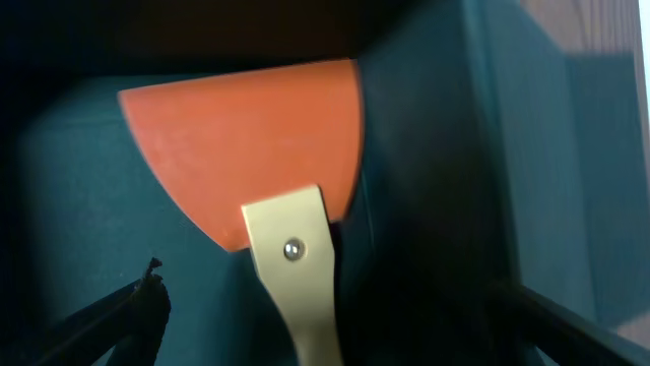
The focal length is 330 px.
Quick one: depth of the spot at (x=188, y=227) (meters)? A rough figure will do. It's about 0.14m away.
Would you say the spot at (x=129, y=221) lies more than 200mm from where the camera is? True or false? false
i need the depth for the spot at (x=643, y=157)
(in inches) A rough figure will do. It's 10in away.
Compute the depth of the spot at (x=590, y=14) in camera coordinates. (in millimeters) The depth is 237mm.
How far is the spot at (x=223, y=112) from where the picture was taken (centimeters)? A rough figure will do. The camera is 14cm from the spot at (x=223, y=112).
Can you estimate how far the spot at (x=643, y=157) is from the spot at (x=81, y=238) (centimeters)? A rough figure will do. The distance is about 37cm.
